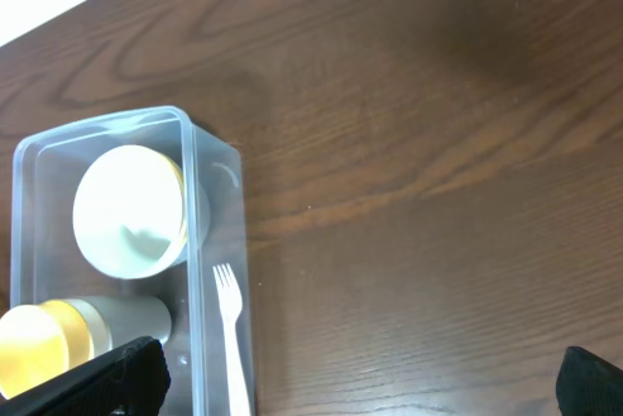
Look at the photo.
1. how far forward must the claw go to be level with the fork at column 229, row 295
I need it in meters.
0.231 meters
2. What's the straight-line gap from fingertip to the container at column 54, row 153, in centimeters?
38.5 centimeters
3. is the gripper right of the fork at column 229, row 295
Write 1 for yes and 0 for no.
1
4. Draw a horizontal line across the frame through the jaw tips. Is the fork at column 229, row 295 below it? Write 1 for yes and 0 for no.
0
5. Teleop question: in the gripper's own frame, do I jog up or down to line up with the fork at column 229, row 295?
down
